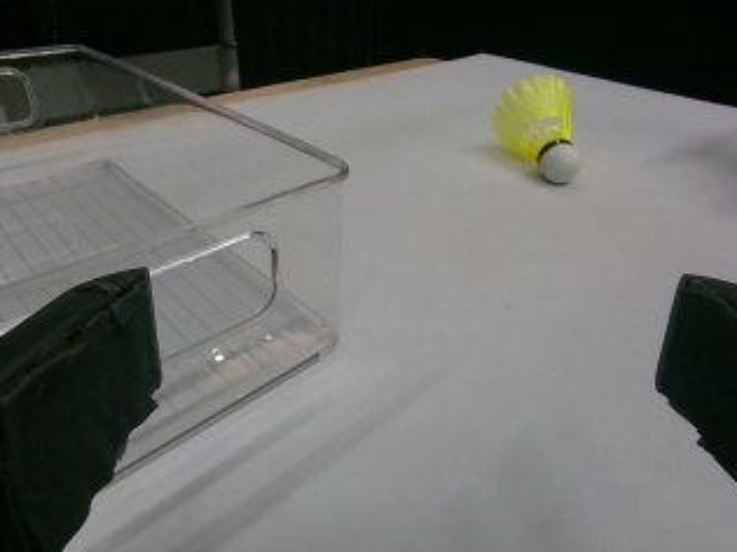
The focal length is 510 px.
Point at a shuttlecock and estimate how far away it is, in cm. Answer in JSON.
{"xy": [529, 118], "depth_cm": 37.3}
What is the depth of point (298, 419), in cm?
18.2
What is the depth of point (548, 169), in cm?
35.4
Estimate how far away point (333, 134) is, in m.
0.42
